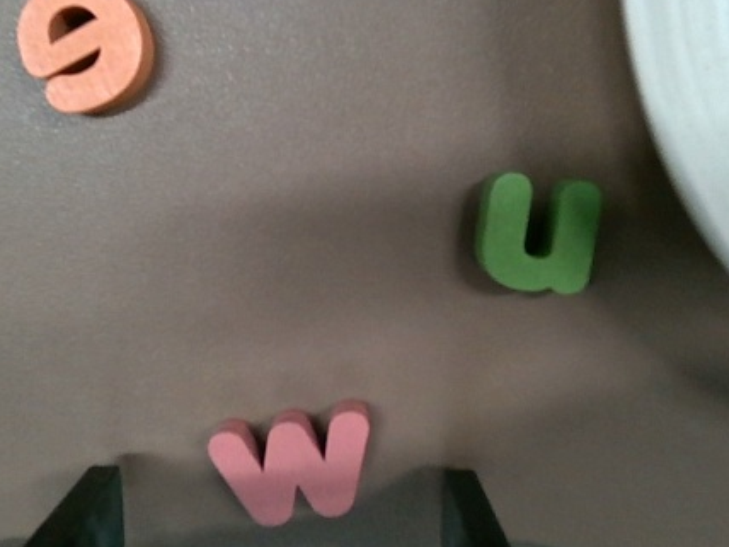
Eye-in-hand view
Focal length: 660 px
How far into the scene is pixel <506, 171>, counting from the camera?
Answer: Its depth is about 14.1 cm.
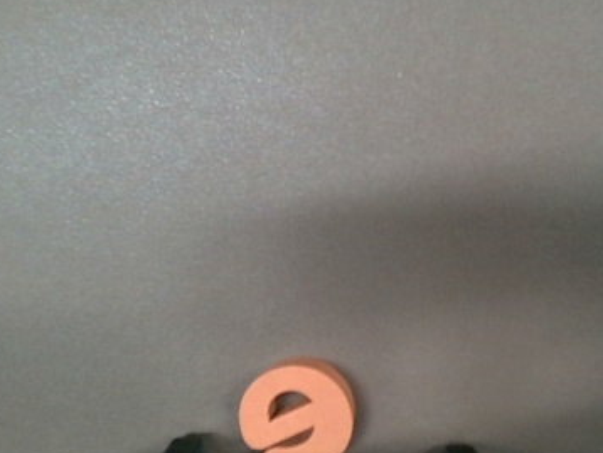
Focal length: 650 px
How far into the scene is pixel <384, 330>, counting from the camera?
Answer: Its depth is about 14.7 cm.
